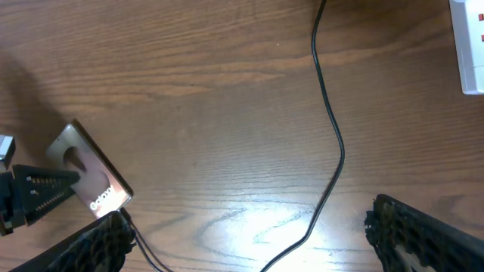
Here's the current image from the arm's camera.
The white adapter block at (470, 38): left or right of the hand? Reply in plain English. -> Easy: right.
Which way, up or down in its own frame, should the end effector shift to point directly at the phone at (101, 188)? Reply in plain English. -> Move down.
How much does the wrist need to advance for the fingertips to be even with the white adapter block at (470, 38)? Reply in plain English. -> 212 millimeters or so.
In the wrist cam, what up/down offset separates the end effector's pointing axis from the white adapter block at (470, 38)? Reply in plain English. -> Moving 57 millimeters up aligns it.
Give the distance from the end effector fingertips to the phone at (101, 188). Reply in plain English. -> Close to 379 millimeters.
